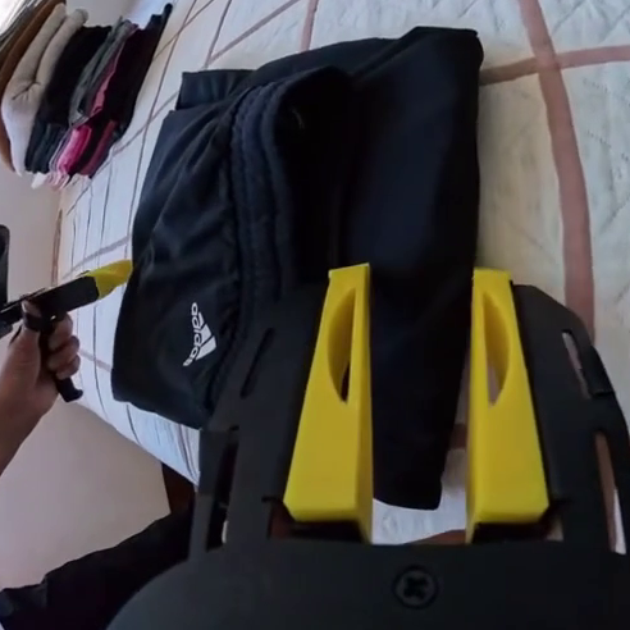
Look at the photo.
How much further from the camera does point (x=555, y=33) appear to be than point (x=480, y=584)?
85mm
Out of point (x=497, y=469) and point (x=564, y=599), which one is the farther away?
point (x=497, y=469)
Find the distance between point (x=246, y=168) and the camera.
192mm
From this vantage point, how far off is point (x=579, y=141)?
120mm
i need the depth for point (x=480, y=151)
154mm
Work out how far point (x=246, y=168) is from point (x=480, y=584).
203mm
